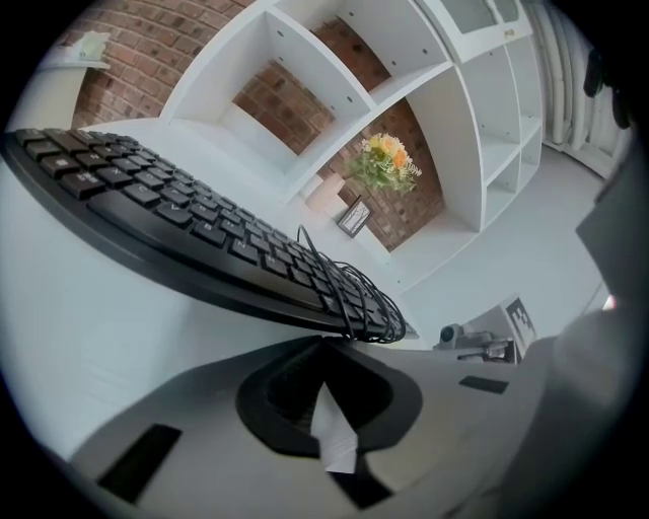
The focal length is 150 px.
Input: Camera distance of the spot at pixel <283, 228> in centimeters? Answer in a sentence.
Output: Seen from the camera, the spot at pixel <283, 228> lies at a depth of 22.9 centimetres.
Input: If you measured from the camera, how much farther would the spot at pixel <392, 199> be than the spot at pixel <308, 143> in centimeters? Answer in a sentence.
Output: The extra depth of the spot at pixel <392, 199> over the spot at pixel <308, 143> is 22.8 centimetres.
Input: How far are the spot at pixel <308, 143> and the spot at pixel <259, 181> from each other in centimeters? Answer in a sentence.
Output: The real-world distance between the spot at pixel <308, 143> and the spot at pixel <259, 181> is approximately 33.2 centimetres.
Input: Check: the spot at pixel <448, 272> nearer than 20 centimetres to camera? Reply YES or NO.
Output: NO
Input: What distance is the spot at pixel <243, 180> from the camera at in centimeters? Answer in a sentence.
Output: Measured from the camera, the spot at pixel <243, 180> is 21.6 centimetres away.
Input: So how far away from us is the spot at pixel <423, 249> in this picture in centimeters? Answer in a sentence.
Output: The camera sees the spot at pixel <423, 249> at a depth of 70.1 centimetres.
Input: Estimate the camera's range to the spot at pixel <259, 181>. Measure in centimeters. Answer in a sentence.
Output: From where the picture was taken, the spot at pixel <259, 181> is about 25.4 centimetres away.
